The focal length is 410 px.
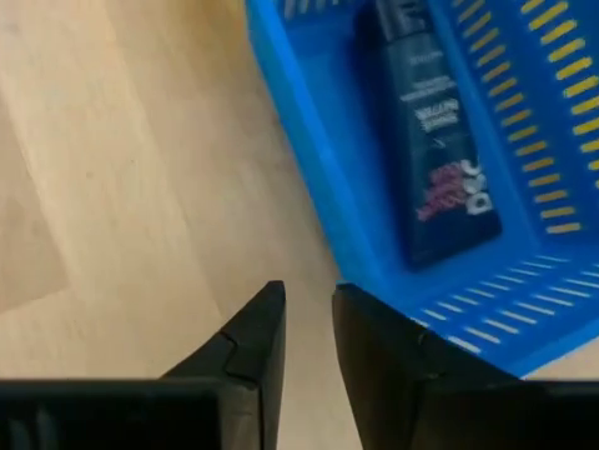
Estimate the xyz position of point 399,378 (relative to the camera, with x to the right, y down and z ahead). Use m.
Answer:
(0.016, 0.024, 0.065)

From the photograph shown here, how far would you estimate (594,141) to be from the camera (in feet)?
0.49

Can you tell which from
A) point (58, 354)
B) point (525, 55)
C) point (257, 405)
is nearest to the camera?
point (257, 405)

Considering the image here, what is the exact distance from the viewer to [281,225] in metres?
0.16

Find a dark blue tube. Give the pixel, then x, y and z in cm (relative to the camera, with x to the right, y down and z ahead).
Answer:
(428, 138), at (4.9, -3.3, 16.0)

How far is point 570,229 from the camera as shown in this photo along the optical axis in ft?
0.54

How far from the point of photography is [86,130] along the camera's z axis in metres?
0.15

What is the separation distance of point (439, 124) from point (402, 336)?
110 millimetres

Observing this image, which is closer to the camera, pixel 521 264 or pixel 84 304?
pixel 84 304

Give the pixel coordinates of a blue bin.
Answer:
(352,238)

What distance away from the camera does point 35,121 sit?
0.14m

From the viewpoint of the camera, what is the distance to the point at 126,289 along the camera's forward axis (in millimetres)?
142

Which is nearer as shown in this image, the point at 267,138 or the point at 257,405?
the point at 257,405

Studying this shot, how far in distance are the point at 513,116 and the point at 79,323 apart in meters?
0.18

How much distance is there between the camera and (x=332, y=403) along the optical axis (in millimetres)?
154

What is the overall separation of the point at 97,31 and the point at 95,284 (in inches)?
3.84

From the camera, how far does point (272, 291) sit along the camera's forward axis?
0.322 ft

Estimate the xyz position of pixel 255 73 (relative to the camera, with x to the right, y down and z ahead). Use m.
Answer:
(-0.018, -0.062, 0.164)

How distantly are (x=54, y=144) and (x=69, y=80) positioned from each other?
26 millimetres
